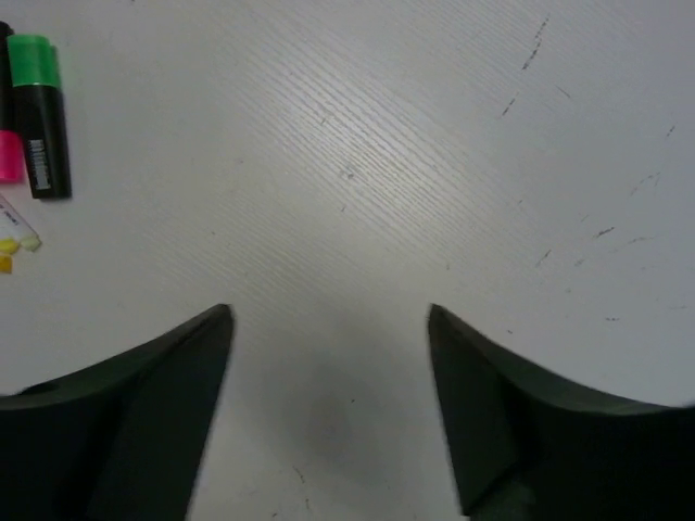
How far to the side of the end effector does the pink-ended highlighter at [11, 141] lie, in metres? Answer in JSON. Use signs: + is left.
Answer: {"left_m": 0.222}
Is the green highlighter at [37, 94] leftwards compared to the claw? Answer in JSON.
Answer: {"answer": true}
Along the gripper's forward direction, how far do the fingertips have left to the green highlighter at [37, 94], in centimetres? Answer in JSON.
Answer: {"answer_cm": 17.9}
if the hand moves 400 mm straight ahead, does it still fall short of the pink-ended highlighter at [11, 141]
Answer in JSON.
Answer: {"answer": false}
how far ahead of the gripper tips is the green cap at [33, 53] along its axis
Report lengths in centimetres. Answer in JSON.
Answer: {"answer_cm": 19.8}
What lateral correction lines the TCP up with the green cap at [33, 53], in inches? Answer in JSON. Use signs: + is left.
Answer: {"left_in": 7.9}
